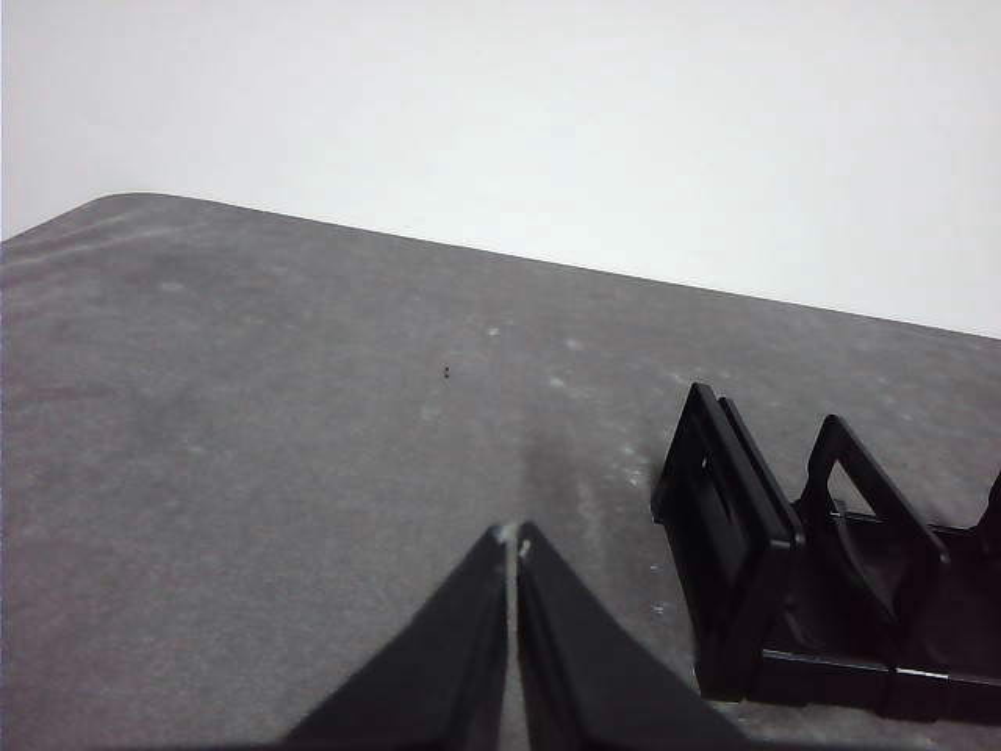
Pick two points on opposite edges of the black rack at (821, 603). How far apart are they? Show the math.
True size ≈ 12.3 cm
Edges: (817, 701), (845, 422)
Apparent size = √((845 - 817)² + (701 - 422)²) = 280 px
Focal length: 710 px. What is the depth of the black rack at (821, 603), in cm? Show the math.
Distance from the camera = focal length · true size / apparent size = 710 · 12.3 / 280 = 31.2 cm
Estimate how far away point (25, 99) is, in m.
0.663
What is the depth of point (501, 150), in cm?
67.3
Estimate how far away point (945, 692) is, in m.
0.279
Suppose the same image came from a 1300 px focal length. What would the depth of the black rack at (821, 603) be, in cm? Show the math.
Distance from the camera = focal length · true size / apparent size = 1300 · 12.3 / 280 = 57.1 cm
